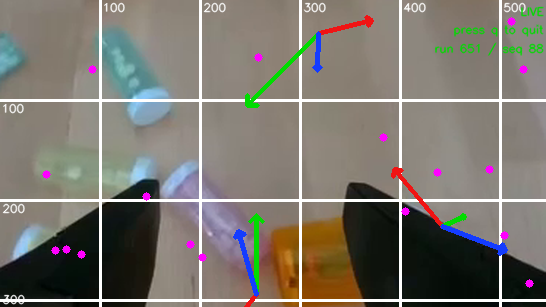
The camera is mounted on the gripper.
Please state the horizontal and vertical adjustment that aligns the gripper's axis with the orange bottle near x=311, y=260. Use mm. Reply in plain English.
Adjust 36 mm right and 78 mm down.
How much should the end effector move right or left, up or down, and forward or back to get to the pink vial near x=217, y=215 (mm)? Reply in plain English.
7 mm left, 70 mm down and 113 mm forward, relative to the hand.
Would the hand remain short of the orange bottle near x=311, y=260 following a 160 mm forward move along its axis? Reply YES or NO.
NO
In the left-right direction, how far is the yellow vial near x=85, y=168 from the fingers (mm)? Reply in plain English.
Around 78 mm left.
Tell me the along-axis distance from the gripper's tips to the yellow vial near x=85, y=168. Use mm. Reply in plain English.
Close to 134 mm.
